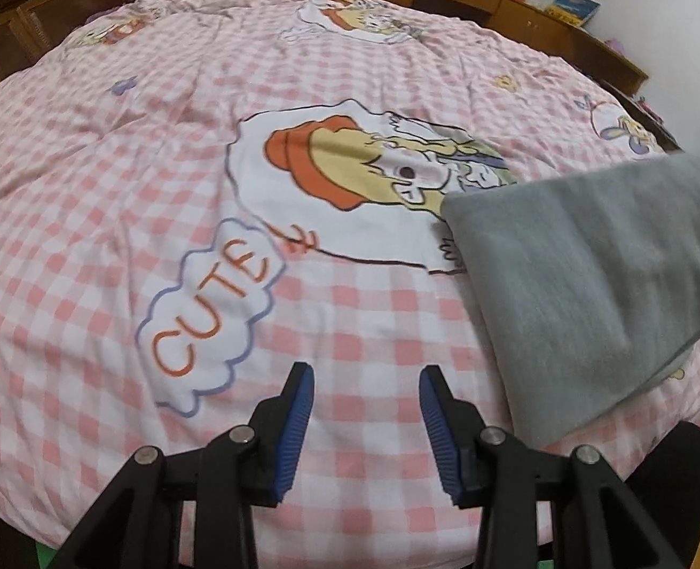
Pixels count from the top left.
What's the extra depth of pixel (x=187, y=104) beyond pixel (x=421, y=326) (meters)?
Around 0.129 m, I think.
So which is further, pixel (x=394, y=262) or pixel (x=454, y=158)?
The farther one is pixel (x=454, y=158).
What distance separates pixel (x=572, y=182) from the camera (meters)?
About 0.220 m from the camera.
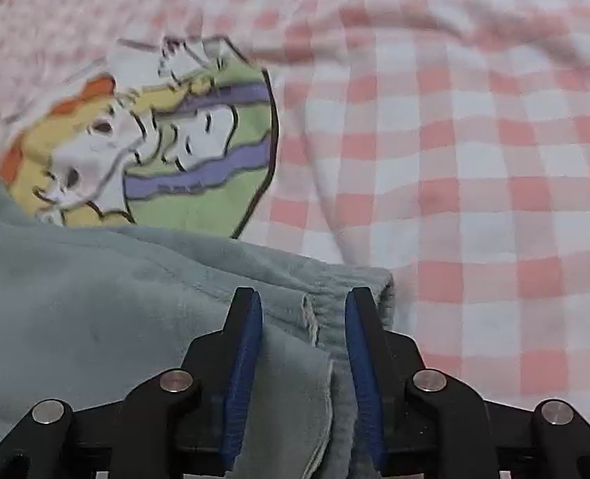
What's the extra depth of pixel (x=588, y=79) beyond pixel (x=369, y=476) (meters)?
Around 0.045 m, I think.
So which is further, pixel (x=512, y=15) or pixel (x=421, y=339)?
The farther one is pixel (x=512, y=15).
What distance separates pixel (x=403, y=428) from the camera (meters)?
About 0.073 m from the camera.
